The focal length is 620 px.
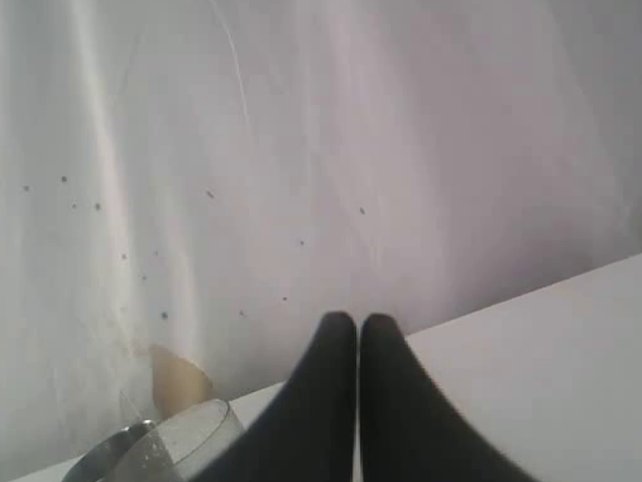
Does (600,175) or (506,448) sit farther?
(600,175)

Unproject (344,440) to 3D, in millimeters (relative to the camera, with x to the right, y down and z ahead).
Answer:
(3, 25, 80)

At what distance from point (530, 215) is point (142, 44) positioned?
1.832 feet

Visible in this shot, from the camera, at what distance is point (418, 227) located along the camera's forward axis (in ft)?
2.68

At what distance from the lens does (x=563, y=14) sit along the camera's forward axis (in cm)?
71.9

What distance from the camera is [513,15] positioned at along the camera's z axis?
2.397ft

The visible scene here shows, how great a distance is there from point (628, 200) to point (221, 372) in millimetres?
610

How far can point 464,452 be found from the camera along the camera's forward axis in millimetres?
74

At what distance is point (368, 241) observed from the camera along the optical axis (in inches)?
33.01

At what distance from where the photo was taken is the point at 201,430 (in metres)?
0.43

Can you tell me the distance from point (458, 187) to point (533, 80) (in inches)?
6.29

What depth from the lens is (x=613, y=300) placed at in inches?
25.18

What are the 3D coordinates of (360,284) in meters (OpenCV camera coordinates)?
(0.055, 0.059, 0.857)

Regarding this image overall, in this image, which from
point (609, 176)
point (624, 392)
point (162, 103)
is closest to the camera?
point (624, 392)

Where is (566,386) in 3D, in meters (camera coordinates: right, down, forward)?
(0.213, 0.126, 0.541)

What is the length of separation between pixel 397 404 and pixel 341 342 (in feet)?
0.07

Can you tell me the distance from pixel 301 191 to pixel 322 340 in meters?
0.75

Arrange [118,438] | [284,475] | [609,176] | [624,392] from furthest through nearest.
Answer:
[609,176], [118,438], [624,392], [284,475]

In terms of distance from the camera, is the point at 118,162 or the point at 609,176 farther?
the point at 118,162

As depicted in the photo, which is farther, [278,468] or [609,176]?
[609,176]

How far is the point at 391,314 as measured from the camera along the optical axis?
0.86m

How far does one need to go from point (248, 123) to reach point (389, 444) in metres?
0.79

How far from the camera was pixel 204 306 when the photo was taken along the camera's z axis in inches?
36.45
